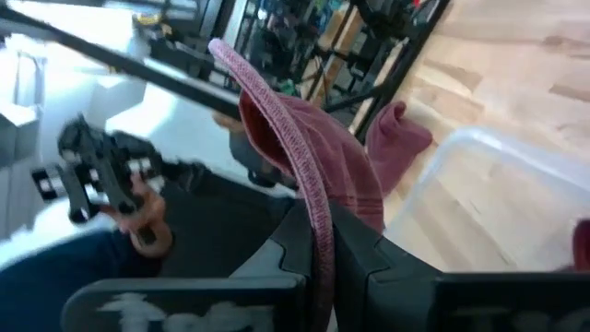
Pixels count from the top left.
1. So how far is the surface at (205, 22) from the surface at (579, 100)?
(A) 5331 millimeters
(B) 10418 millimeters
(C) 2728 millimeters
A
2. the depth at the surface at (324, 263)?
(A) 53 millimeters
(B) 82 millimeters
B
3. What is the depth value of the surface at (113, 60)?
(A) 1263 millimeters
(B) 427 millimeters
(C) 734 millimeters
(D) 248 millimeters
C
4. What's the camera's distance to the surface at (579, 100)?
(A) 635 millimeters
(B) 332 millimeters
B
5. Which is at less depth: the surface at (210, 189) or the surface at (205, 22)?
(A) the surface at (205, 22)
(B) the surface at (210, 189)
B
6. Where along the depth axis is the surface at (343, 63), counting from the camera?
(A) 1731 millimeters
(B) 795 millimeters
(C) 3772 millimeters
A
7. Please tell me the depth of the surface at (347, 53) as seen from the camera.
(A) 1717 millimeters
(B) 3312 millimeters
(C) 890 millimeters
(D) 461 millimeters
A
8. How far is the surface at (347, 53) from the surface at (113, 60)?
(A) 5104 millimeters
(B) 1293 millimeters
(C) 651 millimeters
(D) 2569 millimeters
B
